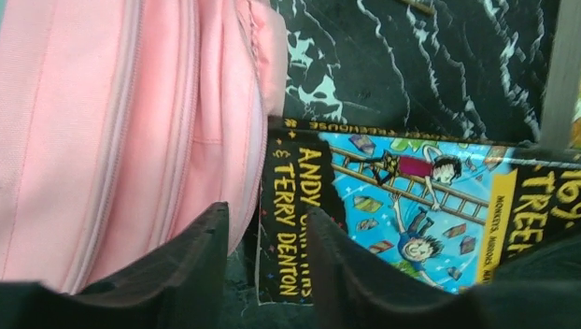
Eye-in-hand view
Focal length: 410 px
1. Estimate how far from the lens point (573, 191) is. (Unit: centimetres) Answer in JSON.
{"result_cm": 21.9}
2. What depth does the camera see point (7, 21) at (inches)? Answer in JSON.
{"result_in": 6.3}
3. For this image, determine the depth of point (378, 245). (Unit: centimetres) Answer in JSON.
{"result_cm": 24.2}
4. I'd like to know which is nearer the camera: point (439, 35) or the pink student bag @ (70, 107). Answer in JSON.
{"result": "pink student bag @ (70, 107)"}
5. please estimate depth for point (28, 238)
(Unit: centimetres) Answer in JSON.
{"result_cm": 16.4}
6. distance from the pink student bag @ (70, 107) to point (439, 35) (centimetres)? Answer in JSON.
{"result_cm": 26.5}
